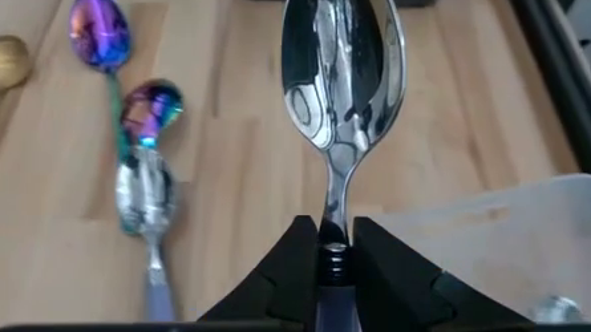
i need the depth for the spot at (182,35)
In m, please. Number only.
0.348
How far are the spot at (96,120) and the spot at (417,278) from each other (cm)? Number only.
28.7
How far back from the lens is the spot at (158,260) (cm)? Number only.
23.8
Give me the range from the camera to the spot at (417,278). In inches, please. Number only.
2.8
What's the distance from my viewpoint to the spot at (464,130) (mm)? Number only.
298
